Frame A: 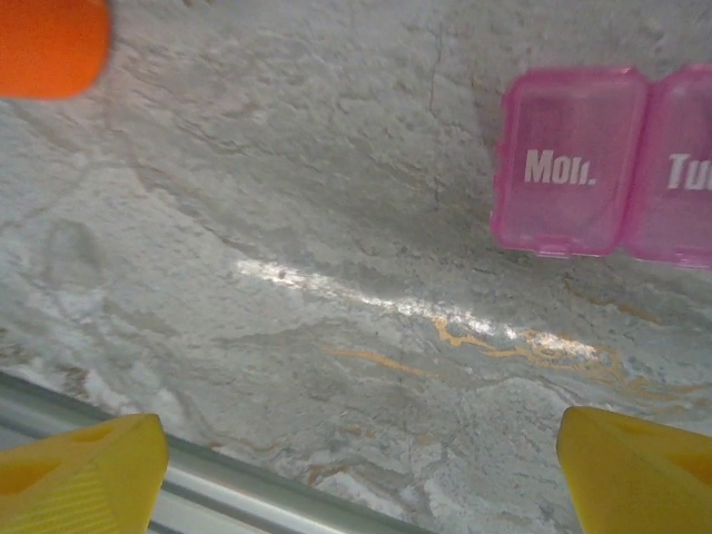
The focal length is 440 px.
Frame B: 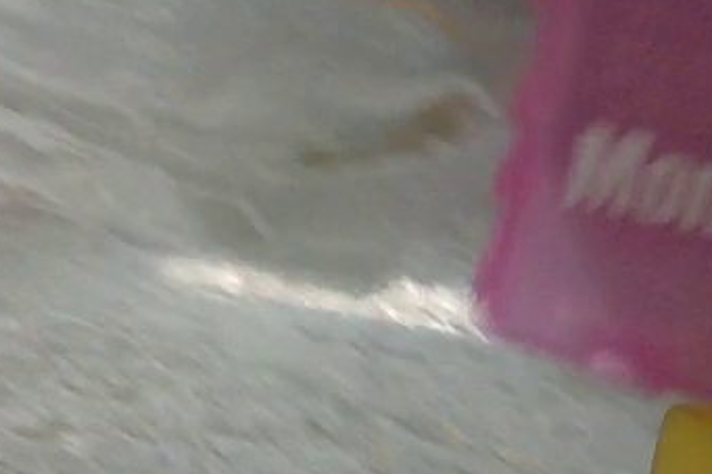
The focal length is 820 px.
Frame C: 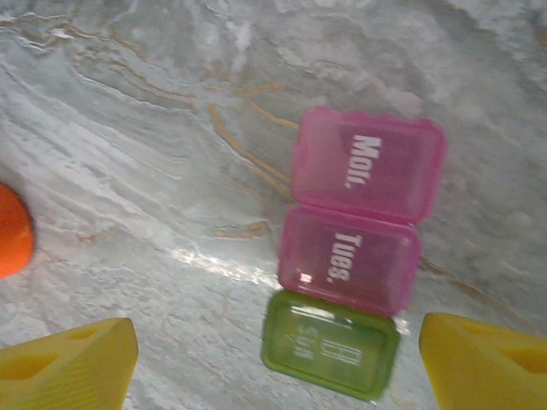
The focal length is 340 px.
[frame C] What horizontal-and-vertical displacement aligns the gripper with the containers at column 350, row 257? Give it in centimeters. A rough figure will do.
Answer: Approximately 2 cm to the right and 2 cm up.
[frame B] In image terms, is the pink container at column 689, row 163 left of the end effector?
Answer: No
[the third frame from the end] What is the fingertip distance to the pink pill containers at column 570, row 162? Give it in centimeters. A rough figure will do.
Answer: It measures 7 cm.
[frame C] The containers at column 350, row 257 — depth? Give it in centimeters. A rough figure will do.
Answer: Approximately 10 cm.
